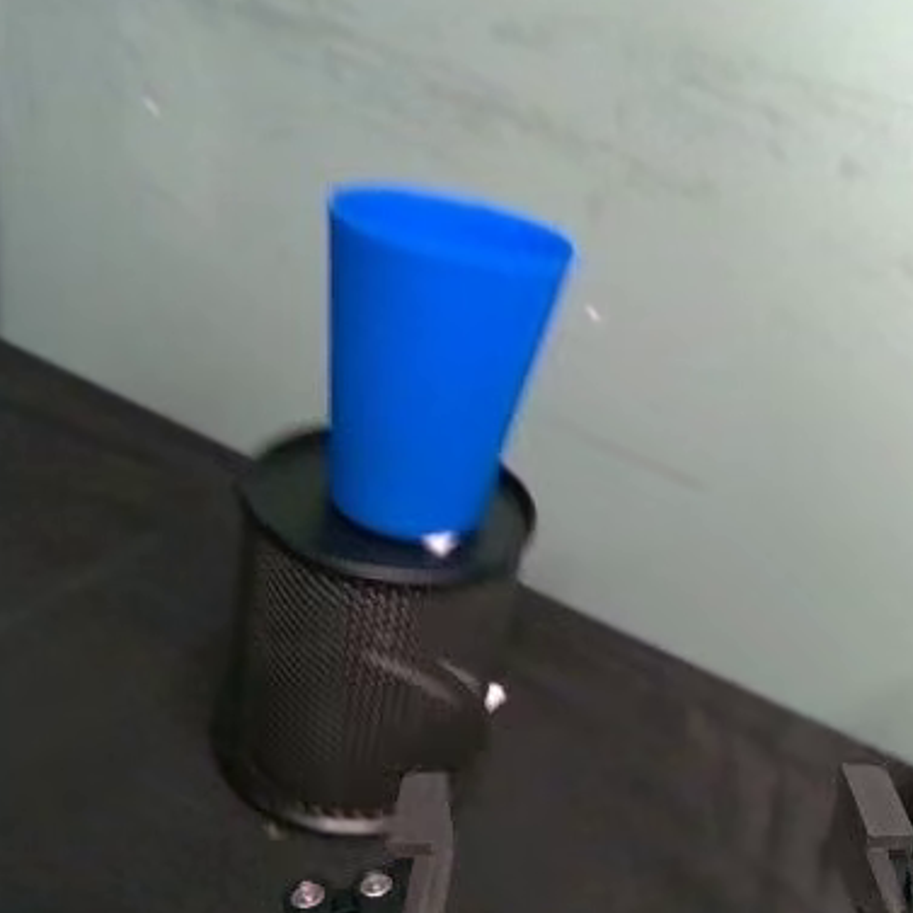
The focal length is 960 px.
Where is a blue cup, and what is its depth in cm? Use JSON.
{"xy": [444, 284], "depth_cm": 21.6}
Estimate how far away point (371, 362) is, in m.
0.231
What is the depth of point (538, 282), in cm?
22.5
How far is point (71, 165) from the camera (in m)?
0.794
